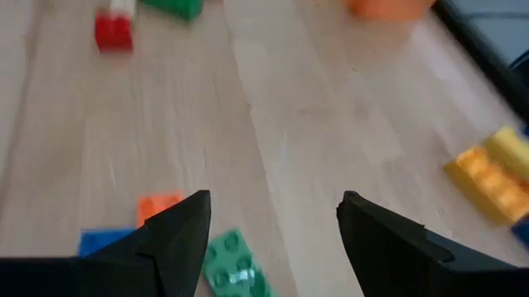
* **L/R of the orange block at (155, 203) w.r.t. gripper:** Left
* **range to the green block at (240, 286):** 17.2 cm
* **axial distance tip to the orange block at (155, 203):** 7.0 cm
* **Euclidean distance to the blue block at (96, 238) from fingertips:** 12.8 cm
* **horizontal and vertical fingertip correction for the green block at (240, 286):** 1.6 cm left and 8.1 cm down
* **fingers-to-orange block at (155, 203) vertical offset, tool frame:** 4.3 cm down
